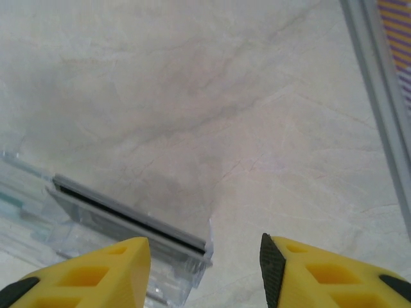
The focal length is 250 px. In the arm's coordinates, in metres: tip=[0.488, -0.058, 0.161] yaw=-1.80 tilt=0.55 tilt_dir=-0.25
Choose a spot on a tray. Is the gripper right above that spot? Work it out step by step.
Tray: pixel (173, 276)
Going straight down, the gripper lands at: (203, 206)
Offset right in the image ≈ -0.029 m
Offset up in the image ≈ -0.064 m
Image right, in the arm's axes = (cos(yaw), sin(yaw)) = (cos(-1.80), sin(-1.80)) = (-0.227, -0.974)
Image up, in the arm's axes = (-sin(yaw), cos(yaw)) = (0.974, -0.227)
Move = offset right * image right + offset up * image up = -0.029 * (-0.227, -0.974) + (-0.064) * (0.974, -0.227) = (-0.056, 0.043) m
Goal = tip + move = (0.488, -0.058) + (-0.056, 0.043) = (0.432, -0.015) m
Distance to move = sqrt((-0.056)^2 + 0.043^2) = 0.071 m
Lined up (within 0.02 m)? 0.071 >= 0.02, so no
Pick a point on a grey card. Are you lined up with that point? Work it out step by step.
Grey card: pixel (129, 218)
Going straight down, the gripper lands at: (203, 206)
Offset right in the image ≈ -0.039 m
Offset up in the image ≈ 0.006 m, after correcting for the viewing angle (in raw pixels, the point is below the landing spot)
Image right, in the arm's axes = (cos(yaw), sin(yaw)) = (cos(-1.80), sin(-1.80)) = (-0.227, -0.974)
Image up, in the arm's axes = (-sin(yaw), cos(yaw)) = (0.974, -0.227)
Move = offset right * image right + offset up * image up = -0.039 * (-0.227, -0.974) + 0.006 * (0.974, -0.227) = (0.015, 0.037) m
Goal = tip + move = (0.488, -0.058) + (0.015, 0.037) = (0.503, -0.021) m
Distance to move = sqrt(0.015^2 + 0.037^2) = 0.040 m
Lined up (within 0.02 m)? 0.040 >= 0.02, so no
